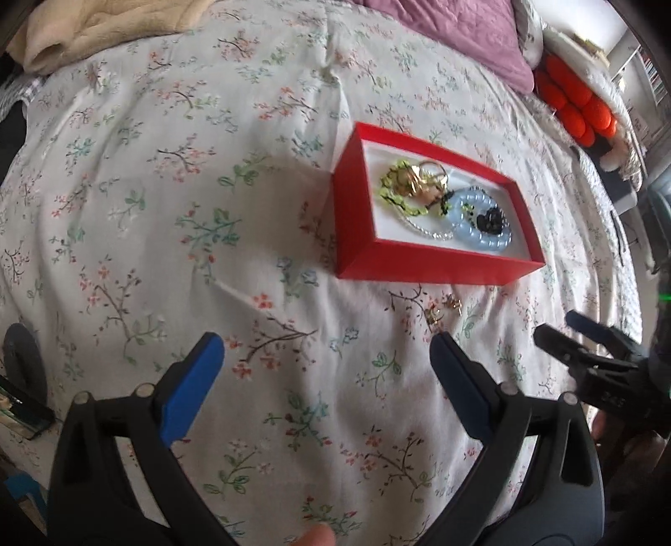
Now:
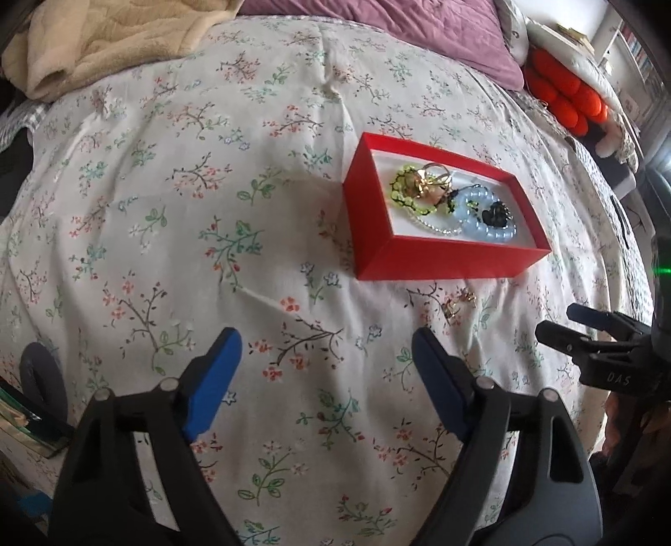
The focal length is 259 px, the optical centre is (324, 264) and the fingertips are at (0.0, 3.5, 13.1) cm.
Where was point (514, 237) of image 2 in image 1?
[508, 246]
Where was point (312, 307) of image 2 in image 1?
[286, 305]
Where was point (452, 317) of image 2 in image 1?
[434, 324]
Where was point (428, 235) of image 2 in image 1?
[415, 239]
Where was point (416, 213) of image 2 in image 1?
[405, 213]
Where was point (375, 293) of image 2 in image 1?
[354, 294]
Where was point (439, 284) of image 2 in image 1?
[424, 288]
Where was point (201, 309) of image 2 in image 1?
[173, 300]
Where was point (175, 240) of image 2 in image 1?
[152, 226]
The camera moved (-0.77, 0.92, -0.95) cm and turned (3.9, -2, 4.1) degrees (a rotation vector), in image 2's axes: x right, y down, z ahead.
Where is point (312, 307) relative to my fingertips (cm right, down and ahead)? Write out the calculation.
In image 1: (286, 305)
Lens distortion: small
With the camera's turn undone = (286, 305) rotated by (-3.9, 2, -4.1) degrees = (298, 325)
Disparity in y = 325 - 307 = 18 px
Pixels from centre = 325 - 264 = 61 px
Depth = (focal length · move down - pixels from centre · move ahead) / disparity = (259 · 0.92 - 61 · (-0.95)) / 18 = (238.28 - (-57.95)) / 18 = 296.23 / 18 = 16.5 cm
Right of the camera = (x - centre x) · depth / focal length = (312 - 324) · 16.5 / 259 = -0.8 cm
Down from the camera = (y - centre y) · depth / focal length = (307 - 264) · 16.5 / 259 = 2.7 cm
Offset = (right, down, depth) - fingertips = (-0.8, 2.7, 16.5) - (0.0, 3.5, 13.1) = (-0.8, -0.8, 3.4) cm
Is that point where the fingertips would close? no
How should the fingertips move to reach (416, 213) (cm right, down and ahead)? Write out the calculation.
In image 1: (405, 213)
Lens distortion: small
With the camera's turn undone = (405, 213) rotated by (-3.9, 2, -4.1) degrees = (411, 225)
Disparity in y = 225 - 213 = 12 px
Pixels from centre = 225 - 264 = -39 px
Depth = (focal length · move down - pixels from centre · move ahead) / disparity = (259 · 0.92 - (-39) · (-0.95)) / 12 = (238.28 - 37.05) / 12 = 201.23 / 12 = 16.8 cm
Right of the camera ≈ 6.3 cm
Down from the camera ≈ -3.5 cm
Offset = (right, down, depth) - fingertips = (6.3, -3.5, 16.8) - (0.0, 3.5, 13.1) = (6.3, -7.0, 3.7) cm
Is that point where the fingertips would close? no
